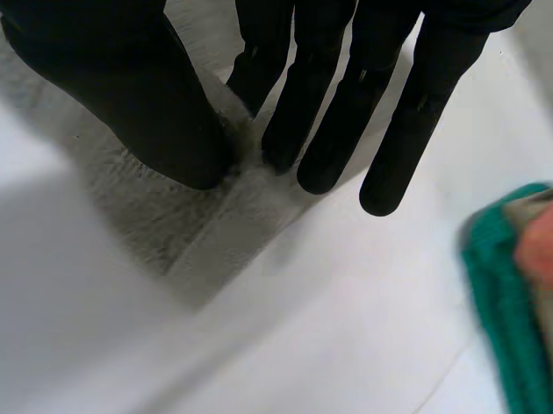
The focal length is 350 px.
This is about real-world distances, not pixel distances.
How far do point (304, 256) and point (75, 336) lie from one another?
0.414ft

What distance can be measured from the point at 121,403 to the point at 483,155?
0.38m

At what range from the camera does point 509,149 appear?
1.293ft

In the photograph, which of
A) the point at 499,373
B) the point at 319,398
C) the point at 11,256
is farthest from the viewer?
the point at 499,373

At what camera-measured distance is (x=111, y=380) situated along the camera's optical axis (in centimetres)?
16.0

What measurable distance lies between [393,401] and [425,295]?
77 mm

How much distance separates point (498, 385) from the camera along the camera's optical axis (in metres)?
0.28

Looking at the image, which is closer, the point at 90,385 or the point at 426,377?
the point at 90,385

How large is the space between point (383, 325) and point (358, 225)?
0.07m

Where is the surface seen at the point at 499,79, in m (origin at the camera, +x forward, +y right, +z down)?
(0.429, 0.278, -0.160)

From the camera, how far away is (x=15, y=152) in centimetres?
15.4

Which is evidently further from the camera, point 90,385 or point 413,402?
point 413,402

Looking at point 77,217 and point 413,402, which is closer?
point 77,217

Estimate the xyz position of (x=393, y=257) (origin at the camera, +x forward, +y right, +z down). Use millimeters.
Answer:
(255, 86, 37)

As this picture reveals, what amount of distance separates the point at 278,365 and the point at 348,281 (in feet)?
0.22

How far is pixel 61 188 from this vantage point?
0.522 ft

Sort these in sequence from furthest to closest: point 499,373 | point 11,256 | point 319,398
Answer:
point 499,373, point 319,398, point 11,256

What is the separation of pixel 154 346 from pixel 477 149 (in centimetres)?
35.2

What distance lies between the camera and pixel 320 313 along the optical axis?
0.21 m

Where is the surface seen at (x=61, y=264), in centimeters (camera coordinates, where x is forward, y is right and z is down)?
(15.6, -9.8, 2.6)

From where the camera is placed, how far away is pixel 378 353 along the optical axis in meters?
0.23

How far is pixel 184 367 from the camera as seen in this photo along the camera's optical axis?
0.17 metres

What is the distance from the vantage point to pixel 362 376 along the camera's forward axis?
0.738ft
